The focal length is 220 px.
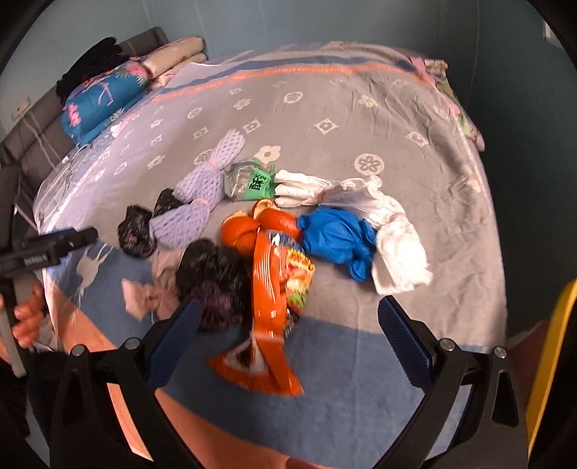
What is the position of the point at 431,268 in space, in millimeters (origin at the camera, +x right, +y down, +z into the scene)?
(142, 34, 189)

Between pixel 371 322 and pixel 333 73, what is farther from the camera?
pixel 333 73

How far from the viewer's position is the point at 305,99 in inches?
15.87

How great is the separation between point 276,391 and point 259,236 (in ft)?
0.42

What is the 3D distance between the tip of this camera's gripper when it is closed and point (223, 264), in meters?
0.07

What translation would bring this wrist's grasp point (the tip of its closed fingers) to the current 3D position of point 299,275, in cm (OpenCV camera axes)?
(0.7, -0.1, 5.7)

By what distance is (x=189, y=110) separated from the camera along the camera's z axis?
52.5 cm

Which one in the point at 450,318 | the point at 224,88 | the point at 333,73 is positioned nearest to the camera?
the point at 450,318

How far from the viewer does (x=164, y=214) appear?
248 millimetres

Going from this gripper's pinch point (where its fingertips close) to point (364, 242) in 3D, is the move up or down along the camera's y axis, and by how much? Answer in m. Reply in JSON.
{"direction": "up", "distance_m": 0.029}

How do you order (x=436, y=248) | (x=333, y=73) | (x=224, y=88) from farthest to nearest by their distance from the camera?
(x=224, y=88)
(x=333, y=73)
(x=436, y=248)

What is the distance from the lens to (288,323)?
0.561 feet

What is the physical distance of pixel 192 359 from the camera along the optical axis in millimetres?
176

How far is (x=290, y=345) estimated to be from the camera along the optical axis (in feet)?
0.58

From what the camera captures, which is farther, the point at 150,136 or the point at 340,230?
the point at 150,136

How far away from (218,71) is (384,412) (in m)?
1.04

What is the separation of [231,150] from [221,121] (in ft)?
0.58

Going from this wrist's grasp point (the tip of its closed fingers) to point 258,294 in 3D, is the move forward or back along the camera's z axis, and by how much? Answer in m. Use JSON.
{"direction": "forward", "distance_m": 0.021}

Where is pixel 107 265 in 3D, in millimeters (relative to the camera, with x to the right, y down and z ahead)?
(-299, 51, 269)

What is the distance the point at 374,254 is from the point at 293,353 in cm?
11.4

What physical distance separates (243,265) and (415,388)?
0.19 m

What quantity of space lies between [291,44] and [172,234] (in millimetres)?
1603

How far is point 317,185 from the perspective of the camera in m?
0.26

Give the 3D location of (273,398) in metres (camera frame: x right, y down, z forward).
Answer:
(-0.014, 0.139, 0.149)

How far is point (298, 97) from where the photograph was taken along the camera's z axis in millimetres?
411

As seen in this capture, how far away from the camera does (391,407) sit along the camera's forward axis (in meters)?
0.12

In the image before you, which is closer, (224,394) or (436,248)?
(224,394)
